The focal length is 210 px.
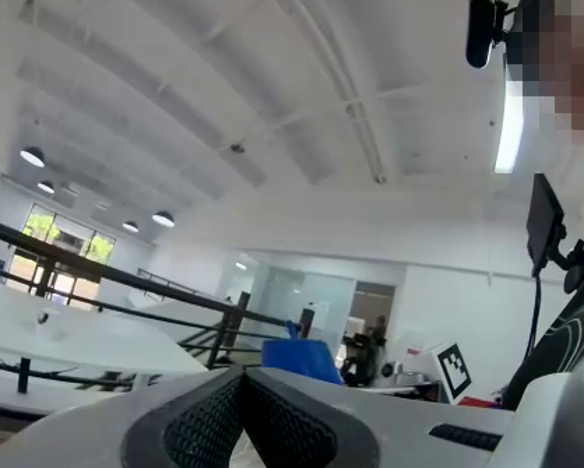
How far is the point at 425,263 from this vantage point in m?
2.93

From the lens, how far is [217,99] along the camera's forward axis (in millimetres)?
3302

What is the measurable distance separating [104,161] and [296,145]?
546.0 centimetres

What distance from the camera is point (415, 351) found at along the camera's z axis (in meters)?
2.41

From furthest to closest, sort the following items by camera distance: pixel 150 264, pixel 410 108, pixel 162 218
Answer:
pixel 150 264 > pixel 162 218 > pixel 410 108

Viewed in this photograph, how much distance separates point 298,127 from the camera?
3519 mm

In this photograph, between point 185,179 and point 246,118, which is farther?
point 185,179

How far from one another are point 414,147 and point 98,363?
4117mm

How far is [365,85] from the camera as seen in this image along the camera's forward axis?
2311mm

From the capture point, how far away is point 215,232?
5498mm

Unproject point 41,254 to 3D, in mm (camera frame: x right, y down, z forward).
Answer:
(-1380, 59, 662)

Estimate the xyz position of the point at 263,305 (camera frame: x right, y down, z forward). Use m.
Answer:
(-0.802, 2.120, 6.008)

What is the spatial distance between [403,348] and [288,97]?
384.6 cm

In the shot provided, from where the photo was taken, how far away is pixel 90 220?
5.09 metres

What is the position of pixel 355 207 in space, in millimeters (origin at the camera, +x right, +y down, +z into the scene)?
(1154, -488, 3939)

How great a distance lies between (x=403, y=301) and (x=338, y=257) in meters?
1.27

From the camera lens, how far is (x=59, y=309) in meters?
0.61

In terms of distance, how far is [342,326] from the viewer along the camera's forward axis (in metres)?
4.92

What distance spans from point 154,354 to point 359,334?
4202 millimetres

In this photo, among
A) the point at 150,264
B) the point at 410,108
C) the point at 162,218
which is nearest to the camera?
the point at 410,108

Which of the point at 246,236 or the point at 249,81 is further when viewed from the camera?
the point at 246,236

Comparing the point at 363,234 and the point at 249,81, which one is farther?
the point at 363,234

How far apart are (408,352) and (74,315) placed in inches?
133.40
